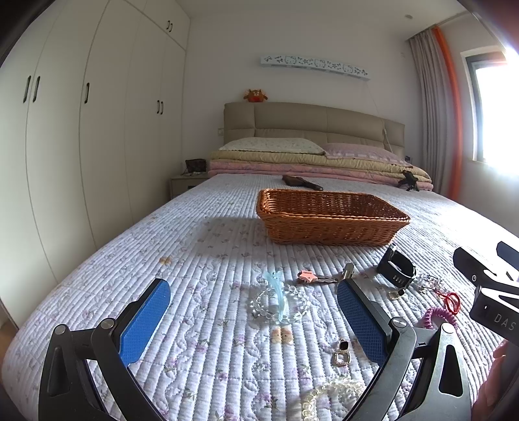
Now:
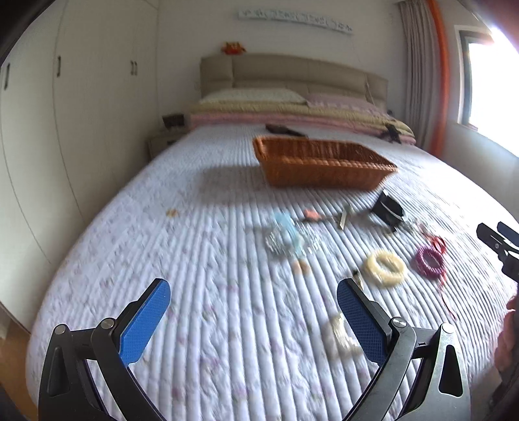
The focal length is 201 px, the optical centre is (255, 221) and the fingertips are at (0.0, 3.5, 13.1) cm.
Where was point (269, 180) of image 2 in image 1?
[270, 235]
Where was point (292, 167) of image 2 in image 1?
[292, 223]
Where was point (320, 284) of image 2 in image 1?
[299, 355]
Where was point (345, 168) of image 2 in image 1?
[351, 223]
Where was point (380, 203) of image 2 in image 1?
[387, 261]
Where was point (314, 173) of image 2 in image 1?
[316, 229]
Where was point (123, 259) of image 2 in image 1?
[108, 296]
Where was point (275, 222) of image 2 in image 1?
[266, 282]
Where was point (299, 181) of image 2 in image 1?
[301, 237]
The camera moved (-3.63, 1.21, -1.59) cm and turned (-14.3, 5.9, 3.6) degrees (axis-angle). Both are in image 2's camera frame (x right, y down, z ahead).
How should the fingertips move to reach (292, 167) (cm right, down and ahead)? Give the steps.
In image 1: (292, 223)
Lens distortion: small
Corrected for the turn = (292, 223) rotated by (14.3, -5.9, -3.6) degrees = (270, 170)
Shift in x = 270 - 292 = -22 px
Pixels from centre = 270 - 255 = 15 px
Depth = (focal length * move right - pixels from centre * move ahead) / shift = (201 * (-3.63) - 15 * (-1.59)) / (-22) = (-729.63 - (-23.85)) / (-22) = -705.78 / (-22) = 32.1 cm
Right of the camera ≈ 6.3 cm
Down from the camera ≈ -8.9 cm
From the fingertips = (right, down, depth) - fingertips = (6.3, -8.9, 32.1) - (0.0, 3.5, 13.1) = (6.3, -12.4, 19.0) cm
Between the fingers? no
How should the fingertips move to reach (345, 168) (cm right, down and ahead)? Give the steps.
In image 1: (351, 223)
Lens distortion: too large to triangulate
Depth by eye ≈ 31.1 cm
Right of the camera ≈ 15.5 cm
Down from the camera ≈ -9.1 cm
From the fingertips = (right, down, depth) - fingertips = (15.5, -9.1, 31.1) - (0.0, 3.5, 13.1) = (15.5, -12.6, 18.0) cm
Between the fingers? no
